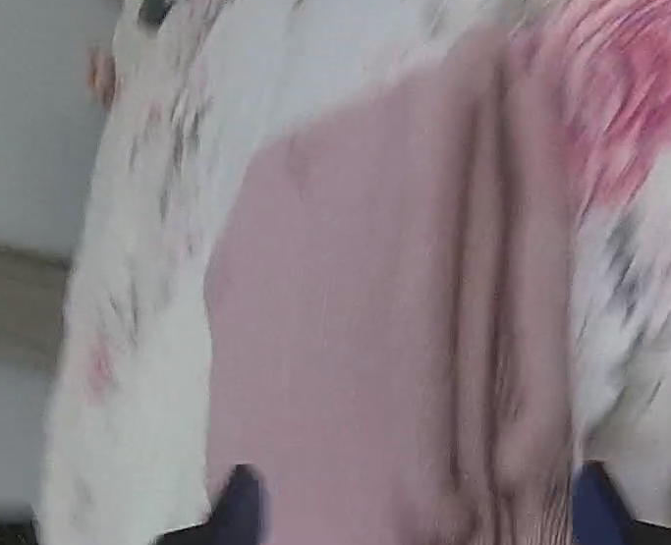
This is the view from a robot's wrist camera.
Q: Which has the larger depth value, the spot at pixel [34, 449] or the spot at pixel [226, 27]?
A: Between the spot at pixel [34, 449] and the spot at pixel [226, 27], the object deeper in the scene is the spot at pixel [34, 449].
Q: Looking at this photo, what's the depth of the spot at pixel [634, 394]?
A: Judging by eye, the spot at pixel [634, 394] is 15.1 cm from the camera.
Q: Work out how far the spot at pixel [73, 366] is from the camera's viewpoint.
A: The depth of the spot at pixel [73, 366] is 105.9 cm.
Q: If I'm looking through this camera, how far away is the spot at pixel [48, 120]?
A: From where the picture was taken, the spot at pixel [48, 120] is about 191.4 cm away.
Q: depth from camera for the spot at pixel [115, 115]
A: Looking through the camera, the spot at pixel [115, 115] is about 133.6 cm away.
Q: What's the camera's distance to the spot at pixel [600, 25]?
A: The distance from the camera to the spot at pixel [600, 25] is 19.6 cm.
